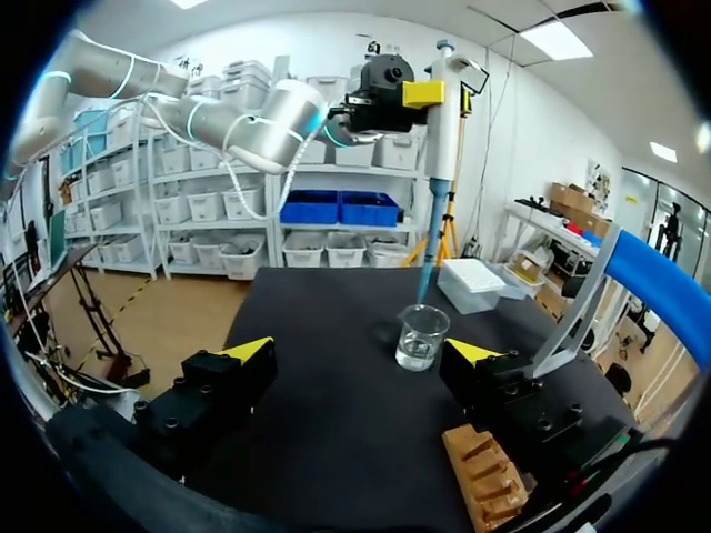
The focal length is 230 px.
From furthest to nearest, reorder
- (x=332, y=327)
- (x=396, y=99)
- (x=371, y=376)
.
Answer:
(x=332, y=327)
(x=371, y=376)
(x=396, y=99)

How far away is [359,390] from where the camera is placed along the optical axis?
27.9 centimetres

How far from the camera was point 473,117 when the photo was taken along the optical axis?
74.93 inches

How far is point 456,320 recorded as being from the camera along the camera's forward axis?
42.5cm

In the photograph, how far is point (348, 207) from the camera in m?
1.581

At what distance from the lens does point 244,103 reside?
1.235 metres

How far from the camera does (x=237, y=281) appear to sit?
1.798 m

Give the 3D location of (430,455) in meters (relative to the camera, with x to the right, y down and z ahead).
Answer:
(0.080, 0.224, 0.188)

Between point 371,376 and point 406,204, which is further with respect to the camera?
point 406,204

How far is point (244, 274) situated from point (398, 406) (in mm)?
1678

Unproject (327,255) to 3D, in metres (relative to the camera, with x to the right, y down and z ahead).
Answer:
(-0.275, -0.033, 1.928)

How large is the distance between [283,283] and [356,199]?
1.669 metres

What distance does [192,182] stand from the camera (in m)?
1.775

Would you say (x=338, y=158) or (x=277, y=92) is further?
(x=338, y=158)

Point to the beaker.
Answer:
[421, 337]

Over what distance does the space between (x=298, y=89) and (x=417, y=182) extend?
6.256 feet

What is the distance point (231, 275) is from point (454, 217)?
223.4 cm

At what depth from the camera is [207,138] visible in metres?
0.326
